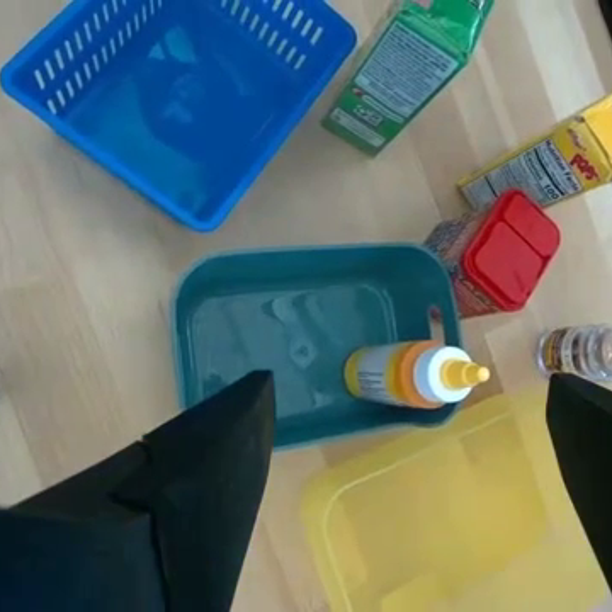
To centre the orange-capped bottle seen at [410, 374] by extending the frame, which side should I extend, left or right? -> right
To grab the orange-capped bottle seen at [410, 374], should the gripper move toward the right or left side of the image? -> right
